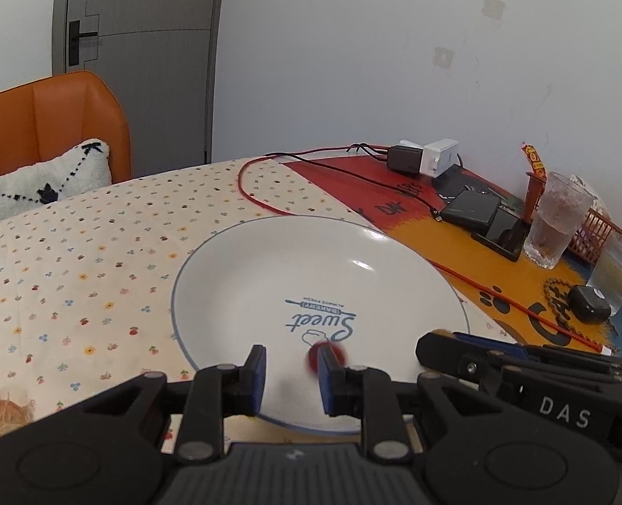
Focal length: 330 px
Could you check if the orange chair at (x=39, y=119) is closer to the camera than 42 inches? Yep
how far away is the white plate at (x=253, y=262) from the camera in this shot 10.6 inches
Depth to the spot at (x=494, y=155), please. 27.0 inches
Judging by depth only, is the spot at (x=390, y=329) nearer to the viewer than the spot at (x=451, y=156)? Yep
